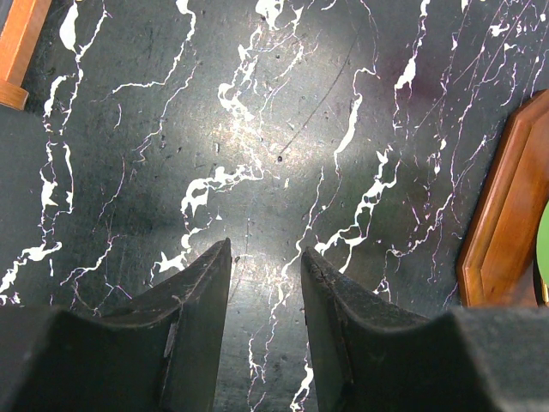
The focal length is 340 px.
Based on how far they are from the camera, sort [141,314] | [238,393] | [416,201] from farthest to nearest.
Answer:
[416,201]
[238,393]
[141,314]

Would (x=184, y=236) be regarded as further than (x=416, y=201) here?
No

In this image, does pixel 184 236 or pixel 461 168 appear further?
pixel 461 168

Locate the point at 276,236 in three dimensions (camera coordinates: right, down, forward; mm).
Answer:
(6, 21, 256)

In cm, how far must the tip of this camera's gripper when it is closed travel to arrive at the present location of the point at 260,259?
10.8

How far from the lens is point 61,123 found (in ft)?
0.67

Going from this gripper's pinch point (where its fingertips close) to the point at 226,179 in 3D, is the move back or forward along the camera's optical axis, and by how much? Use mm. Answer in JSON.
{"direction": "forward", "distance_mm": 90}

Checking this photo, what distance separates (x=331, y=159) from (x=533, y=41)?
226mm

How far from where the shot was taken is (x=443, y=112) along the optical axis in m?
0.28

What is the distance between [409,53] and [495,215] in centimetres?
16.3

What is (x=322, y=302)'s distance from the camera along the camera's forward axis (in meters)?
0.09

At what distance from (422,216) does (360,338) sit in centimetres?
26.9

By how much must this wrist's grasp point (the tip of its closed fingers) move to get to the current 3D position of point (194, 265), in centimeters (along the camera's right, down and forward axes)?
(-2.3, 0.0, -3.7)

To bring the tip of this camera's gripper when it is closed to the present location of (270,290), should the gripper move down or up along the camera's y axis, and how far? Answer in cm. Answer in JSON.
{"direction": "down", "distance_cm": 4.5}

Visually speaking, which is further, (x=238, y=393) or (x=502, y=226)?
(x=502, y=226)

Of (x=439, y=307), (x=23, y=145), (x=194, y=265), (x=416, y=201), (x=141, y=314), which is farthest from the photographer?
(x=439, y=307)

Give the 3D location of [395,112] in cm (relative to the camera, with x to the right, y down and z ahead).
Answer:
(10.3, -7.7, 27.1)

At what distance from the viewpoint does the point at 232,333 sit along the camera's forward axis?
0.26 m

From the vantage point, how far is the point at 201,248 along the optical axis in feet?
0.79

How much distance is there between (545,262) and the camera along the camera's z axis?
309 mm

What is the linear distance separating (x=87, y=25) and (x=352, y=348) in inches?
9.18

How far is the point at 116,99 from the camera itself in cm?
21.1

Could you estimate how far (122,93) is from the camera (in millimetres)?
212

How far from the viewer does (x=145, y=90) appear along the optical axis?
0.22m

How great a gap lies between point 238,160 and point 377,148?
114 millimetres

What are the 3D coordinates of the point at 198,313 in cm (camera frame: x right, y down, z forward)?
(-1.8, 2.7, 8.5)

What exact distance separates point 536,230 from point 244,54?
31.4 centimetres
